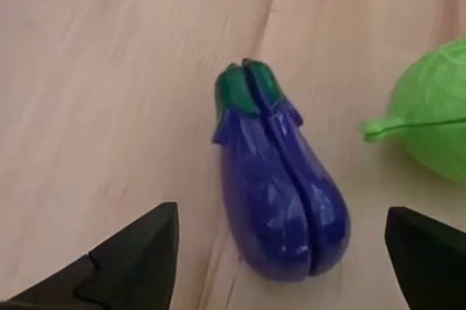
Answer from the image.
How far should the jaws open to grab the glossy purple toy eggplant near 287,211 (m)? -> 0.029
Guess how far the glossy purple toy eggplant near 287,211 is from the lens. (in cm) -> 11.1
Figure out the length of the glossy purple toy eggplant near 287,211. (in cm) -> 7.0
